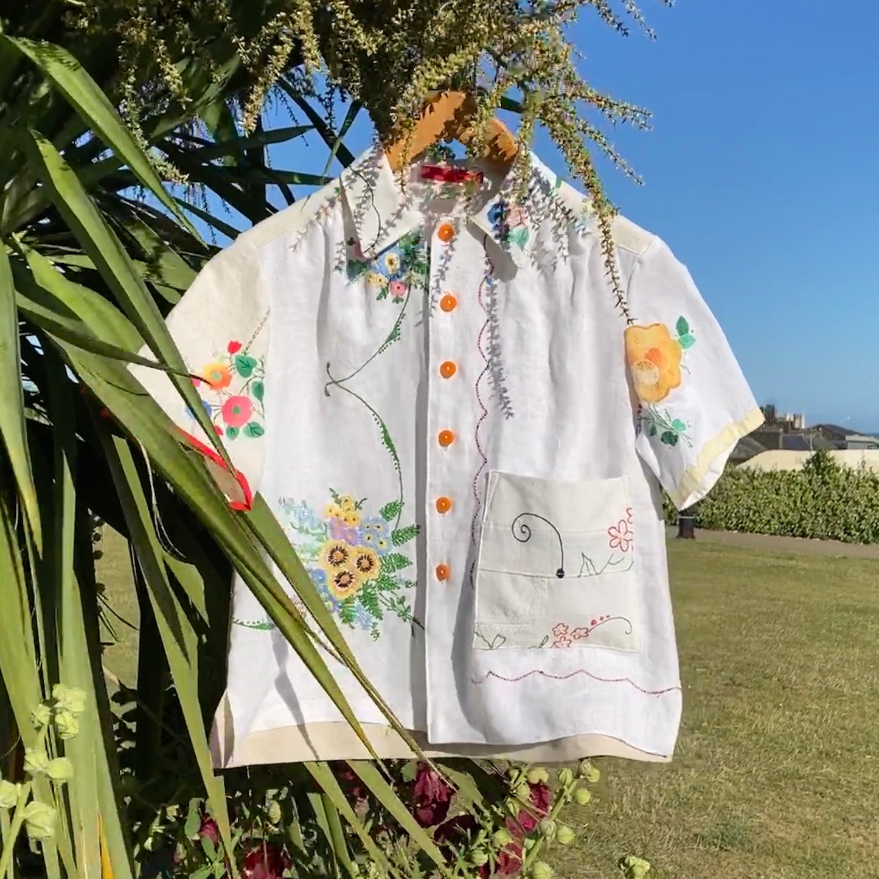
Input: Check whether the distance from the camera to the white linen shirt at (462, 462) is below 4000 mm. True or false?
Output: true
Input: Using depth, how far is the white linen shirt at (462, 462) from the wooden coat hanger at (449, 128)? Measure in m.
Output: Looks like 0.391 m.
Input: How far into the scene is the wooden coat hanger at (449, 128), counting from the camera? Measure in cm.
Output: 165.6 cm, roughly.
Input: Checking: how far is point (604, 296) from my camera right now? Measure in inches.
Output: The depth is 66.3 in.
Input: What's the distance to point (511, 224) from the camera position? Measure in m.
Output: Looks like 1.702 m.
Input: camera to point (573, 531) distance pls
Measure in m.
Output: It's roughly 1.651 m from the lens.
